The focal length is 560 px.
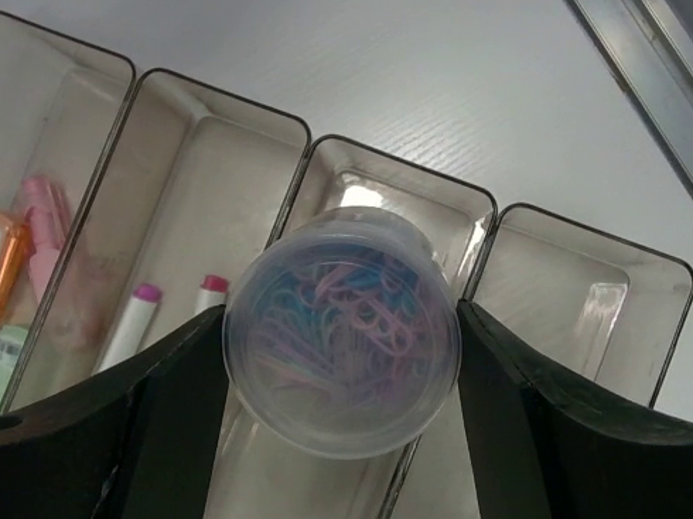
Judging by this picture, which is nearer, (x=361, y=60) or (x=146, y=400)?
(x=146, y=400)

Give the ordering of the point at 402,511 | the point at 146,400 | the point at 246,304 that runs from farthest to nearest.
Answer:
the point at 402,511 → the point at 246,304 → the point at 146,400

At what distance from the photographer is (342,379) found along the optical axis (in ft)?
0.464

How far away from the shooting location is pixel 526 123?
10.94 inches

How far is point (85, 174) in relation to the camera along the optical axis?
296 mm

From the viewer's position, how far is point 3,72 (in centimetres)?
30.6

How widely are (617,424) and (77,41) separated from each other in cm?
26.3

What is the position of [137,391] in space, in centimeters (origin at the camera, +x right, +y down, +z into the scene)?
(-3.3, 2.1, 9.1)

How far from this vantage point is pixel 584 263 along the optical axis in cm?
26.7

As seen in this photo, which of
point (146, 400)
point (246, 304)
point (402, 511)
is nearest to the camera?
point (146, 400)

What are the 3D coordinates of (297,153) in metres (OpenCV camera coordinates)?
(-0.025, -0.054, 0.286)

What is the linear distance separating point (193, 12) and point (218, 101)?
0.086m

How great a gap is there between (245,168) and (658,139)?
21.0cm

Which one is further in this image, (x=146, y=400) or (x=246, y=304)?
(x=246, y=304)

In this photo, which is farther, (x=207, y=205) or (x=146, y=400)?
(x=207, y=205)

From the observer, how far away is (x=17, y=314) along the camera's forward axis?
0.946 feet

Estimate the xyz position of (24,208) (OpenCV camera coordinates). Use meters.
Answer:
(-0.165, -0.026, 0.288)

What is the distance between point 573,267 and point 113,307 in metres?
0.230

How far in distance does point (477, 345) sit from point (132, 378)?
0.069m

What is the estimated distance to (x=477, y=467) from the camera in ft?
0.407

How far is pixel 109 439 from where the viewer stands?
0.079m

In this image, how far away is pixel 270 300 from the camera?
5.53 inches

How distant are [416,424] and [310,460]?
15.1 cm
